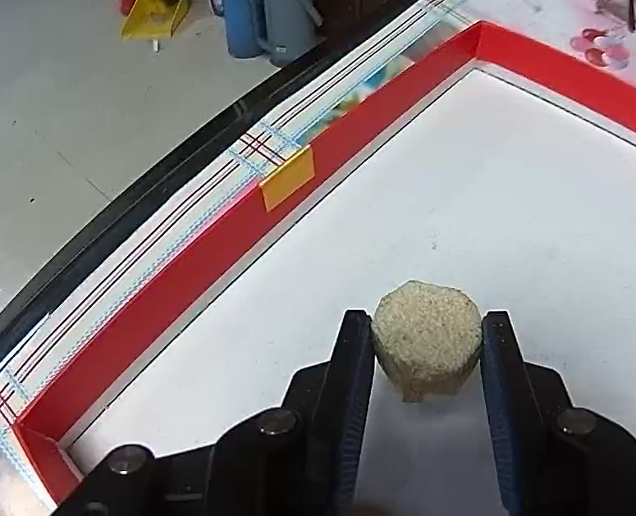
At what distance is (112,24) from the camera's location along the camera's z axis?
180.1 centimetres

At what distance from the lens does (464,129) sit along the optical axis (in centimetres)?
20.8

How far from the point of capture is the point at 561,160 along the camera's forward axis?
0.193m

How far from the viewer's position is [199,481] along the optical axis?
0.078 metres

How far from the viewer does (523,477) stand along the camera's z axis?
2.69 inches

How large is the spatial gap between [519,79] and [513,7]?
8.7 cm

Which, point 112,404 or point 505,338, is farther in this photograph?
point 112,404

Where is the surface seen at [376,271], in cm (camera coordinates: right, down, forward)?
(2.0, 0.4, 17.1)

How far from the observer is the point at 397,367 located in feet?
0.398

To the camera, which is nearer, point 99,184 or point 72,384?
point 72,384

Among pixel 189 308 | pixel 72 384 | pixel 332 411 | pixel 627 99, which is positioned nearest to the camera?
pixel 332 411

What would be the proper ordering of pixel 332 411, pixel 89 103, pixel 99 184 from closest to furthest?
pixel 332 411 → pixel 99 184 → pixel 89 103

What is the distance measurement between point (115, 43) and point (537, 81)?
6.168 feet

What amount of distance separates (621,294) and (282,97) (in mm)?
170

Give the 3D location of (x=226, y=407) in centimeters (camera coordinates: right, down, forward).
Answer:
(-2.9, 4.6, 14.9)

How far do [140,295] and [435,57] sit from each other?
0.503 ft

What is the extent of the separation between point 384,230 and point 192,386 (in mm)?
86

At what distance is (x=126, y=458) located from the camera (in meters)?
0.078

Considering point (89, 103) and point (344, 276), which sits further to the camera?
point (89, 103)

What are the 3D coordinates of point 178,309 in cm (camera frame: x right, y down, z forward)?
(-4.5, 1.7, 15.9)

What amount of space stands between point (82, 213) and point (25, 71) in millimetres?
944

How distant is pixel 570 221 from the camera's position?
175 mm

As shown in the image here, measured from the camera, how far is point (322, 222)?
186 millimetres
